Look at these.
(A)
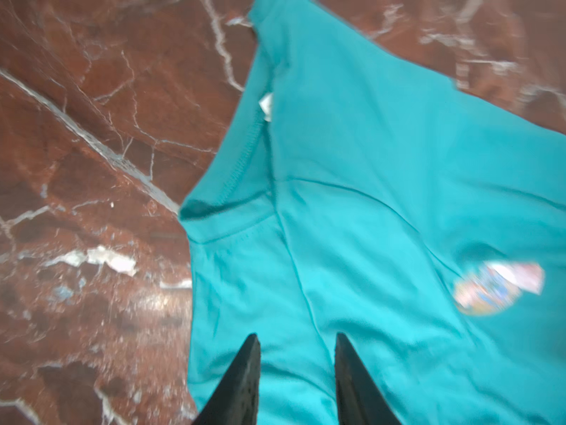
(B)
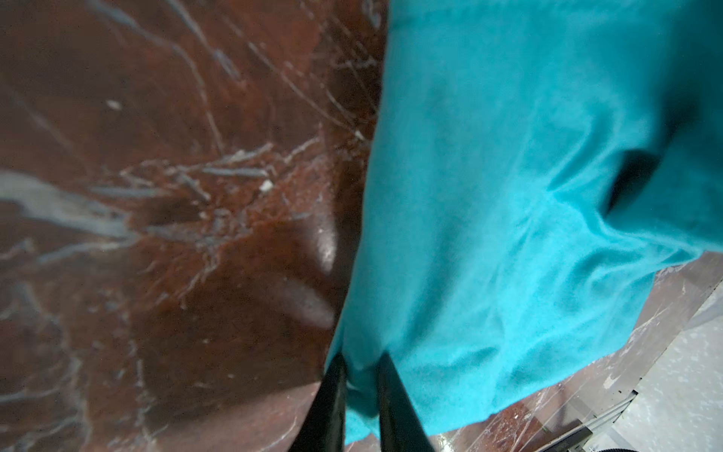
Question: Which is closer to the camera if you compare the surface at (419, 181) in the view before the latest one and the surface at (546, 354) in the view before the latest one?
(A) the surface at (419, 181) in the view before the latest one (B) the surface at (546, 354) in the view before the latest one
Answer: (A)

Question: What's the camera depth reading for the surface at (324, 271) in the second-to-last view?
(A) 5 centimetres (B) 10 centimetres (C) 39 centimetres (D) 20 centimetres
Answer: (D)

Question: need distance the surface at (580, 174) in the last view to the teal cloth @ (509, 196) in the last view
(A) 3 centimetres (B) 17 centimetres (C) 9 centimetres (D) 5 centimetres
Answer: (A)

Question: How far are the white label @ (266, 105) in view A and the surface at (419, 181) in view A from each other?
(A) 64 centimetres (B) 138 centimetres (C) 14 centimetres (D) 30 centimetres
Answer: (C)

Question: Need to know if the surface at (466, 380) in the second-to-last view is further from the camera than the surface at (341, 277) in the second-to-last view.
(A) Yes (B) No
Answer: (A)

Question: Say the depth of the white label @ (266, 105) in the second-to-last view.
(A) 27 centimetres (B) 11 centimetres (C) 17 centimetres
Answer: (C)

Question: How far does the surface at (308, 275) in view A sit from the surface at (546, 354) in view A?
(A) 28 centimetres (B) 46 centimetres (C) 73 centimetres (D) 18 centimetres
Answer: (A)

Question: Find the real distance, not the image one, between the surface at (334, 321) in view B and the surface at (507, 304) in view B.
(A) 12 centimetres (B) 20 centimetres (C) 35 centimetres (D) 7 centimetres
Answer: (D)

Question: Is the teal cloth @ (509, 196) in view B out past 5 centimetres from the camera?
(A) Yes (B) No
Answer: (A)

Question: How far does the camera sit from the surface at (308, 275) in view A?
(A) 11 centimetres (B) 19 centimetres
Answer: (B)

